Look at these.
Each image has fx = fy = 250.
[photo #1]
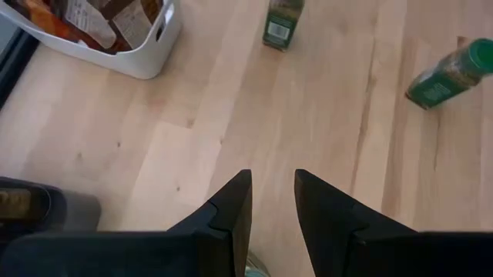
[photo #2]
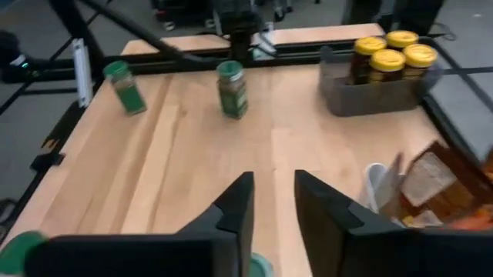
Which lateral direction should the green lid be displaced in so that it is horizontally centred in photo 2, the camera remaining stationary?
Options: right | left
right

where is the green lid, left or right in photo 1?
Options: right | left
right

